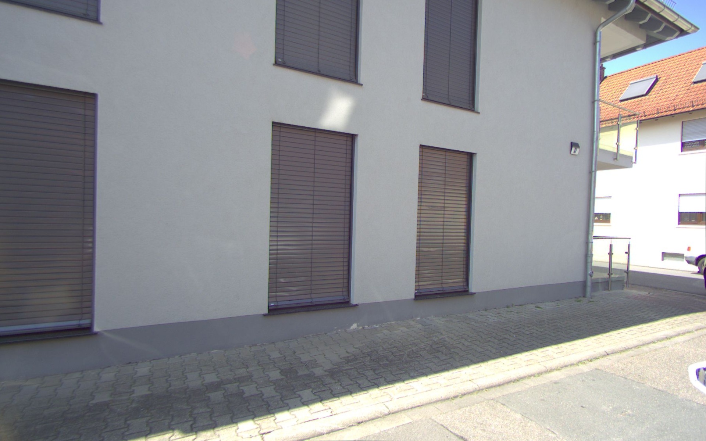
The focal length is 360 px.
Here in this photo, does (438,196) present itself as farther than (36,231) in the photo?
Yes

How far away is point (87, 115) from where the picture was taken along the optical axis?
3490mm

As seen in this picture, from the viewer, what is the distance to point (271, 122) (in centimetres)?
446

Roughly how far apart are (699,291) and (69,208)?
12.5m

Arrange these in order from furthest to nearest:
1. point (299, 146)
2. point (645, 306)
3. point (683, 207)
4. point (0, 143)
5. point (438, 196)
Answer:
point (683, 207) → point (645, 306) → point (438, 196) → point (299, 146) → point (0, 143)

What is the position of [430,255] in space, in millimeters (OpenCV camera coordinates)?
(1169, 490, 5703)

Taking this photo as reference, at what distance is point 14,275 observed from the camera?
3275 millimetres

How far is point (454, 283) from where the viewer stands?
5.95 m

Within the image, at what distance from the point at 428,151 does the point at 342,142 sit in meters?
1.51

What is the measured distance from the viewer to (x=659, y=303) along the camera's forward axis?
22.9ft

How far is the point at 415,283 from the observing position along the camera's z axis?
5.51 meters

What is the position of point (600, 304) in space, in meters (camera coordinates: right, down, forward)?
(4.57, 1.46, 6.76)

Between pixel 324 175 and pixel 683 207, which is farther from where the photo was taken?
pixel 683 207

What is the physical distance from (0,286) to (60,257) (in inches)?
18.9

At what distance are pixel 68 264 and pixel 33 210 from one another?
552 mm

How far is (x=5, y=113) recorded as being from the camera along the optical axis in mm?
3236

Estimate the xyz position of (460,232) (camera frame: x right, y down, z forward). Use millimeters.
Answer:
(1737, 148, 5970)

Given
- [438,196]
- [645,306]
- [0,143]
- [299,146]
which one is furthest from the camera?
[645,306]

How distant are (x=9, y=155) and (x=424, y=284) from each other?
16.5 ft

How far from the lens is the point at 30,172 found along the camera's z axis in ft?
10.9

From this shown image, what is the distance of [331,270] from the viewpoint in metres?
4.85

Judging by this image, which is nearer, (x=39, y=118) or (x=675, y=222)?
(x=39, y=118)

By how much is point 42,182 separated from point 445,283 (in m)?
5.14
